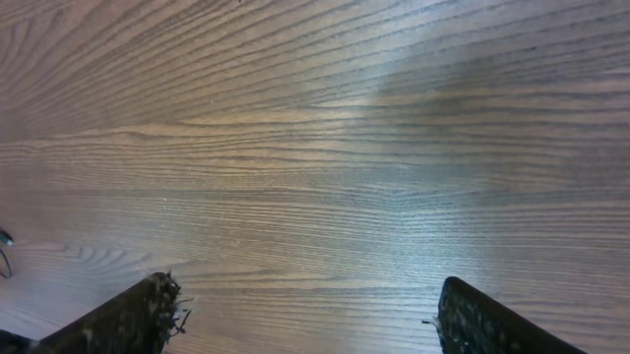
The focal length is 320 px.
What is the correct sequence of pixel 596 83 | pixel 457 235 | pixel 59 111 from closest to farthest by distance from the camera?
pixel 596 83 → pixel 457 235 → pixel 59 111

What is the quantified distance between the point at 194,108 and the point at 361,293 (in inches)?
9.15

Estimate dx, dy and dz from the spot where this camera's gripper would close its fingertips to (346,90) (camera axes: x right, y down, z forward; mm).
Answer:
(26, -97, 140)

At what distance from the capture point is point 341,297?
0.313 m

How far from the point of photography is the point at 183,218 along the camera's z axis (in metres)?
0.353

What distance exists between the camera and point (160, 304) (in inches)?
3.56

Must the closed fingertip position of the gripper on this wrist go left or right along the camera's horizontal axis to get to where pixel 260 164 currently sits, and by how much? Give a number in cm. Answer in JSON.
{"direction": "left", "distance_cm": 4.6}

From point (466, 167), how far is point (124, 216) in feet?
1.263

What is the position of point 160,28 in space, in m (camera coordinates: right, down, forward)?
(-0.130, -0.127, 0.273)

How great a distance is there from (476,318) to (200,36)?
27.2cm

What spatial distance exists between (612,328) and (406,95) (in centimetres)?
22.5

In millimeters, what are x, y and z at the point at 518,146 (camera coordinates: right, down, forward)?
(135, -19, 207)

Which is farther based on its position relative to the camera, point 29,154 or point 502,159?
point 29,154

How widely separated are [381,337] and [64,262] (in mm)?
493

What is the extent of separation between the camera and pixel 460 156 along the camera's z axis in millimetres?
223

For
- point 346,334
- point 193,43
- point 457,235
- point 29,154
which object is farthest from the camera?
point 29,154

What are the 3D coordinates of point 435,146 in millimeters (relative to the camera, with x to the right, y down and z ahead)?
(88, -21, 226)

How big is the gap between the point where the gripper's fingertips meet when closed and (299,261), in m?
0.225

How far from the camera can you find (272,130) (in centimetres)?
27.0

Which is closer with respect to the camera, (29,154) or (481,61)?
(481,61)

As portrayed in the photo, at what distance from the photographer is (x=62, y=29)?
31.5cm

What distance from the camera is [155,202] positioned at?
362 mm

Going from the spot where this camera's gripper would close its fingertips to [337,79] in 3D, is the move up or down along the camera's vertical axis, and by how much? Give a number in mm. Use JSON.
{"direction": "up", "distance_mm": 106}

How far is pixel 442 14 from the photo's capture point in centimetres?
19.6

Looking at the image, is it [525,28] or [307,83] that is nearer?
[525,28]

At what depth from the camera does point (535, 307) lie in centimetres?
24.4

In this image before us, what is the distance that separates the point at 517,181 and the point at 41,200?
1.891ft
